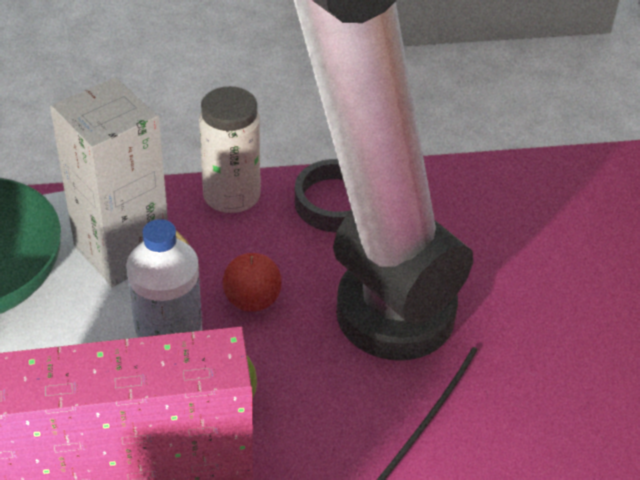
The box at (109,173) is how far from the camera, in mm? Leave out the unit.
1116

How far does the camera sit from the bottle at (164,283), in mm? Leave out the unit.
1088

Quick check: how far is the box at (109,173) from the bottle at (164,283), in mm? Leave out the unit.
120

